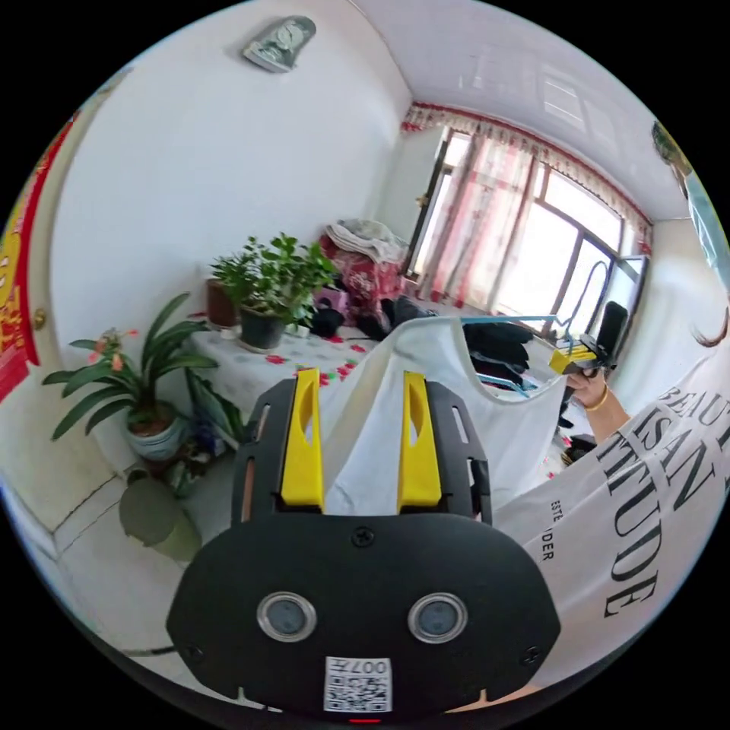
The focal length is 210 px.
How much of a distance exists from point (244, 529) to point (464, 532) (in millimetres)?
61

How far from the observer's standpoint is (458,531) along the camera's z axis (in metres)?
0.046

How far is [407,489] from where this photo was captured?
0.210ft

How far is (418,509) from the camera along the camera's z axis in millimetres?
61

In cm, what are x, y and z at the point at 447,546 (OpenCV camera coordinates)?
(2.1, 4.6, 4.3)

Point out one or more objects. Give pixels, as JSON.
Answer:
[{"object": "blue hanger", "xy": [509, 319]}, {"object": "white short sleeve shirt", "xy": [502, 426]}]

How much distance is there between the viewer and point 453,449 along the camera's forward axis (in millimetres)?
77

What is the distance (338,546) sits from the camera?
1.70 inches

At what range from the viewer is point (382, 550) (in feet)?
0.140

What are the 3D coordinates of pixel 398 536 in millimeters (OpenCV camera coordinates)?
(8, 43, 46)

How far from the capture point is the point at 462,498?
60 millimetres

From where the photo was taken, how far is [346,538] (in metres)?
0.045
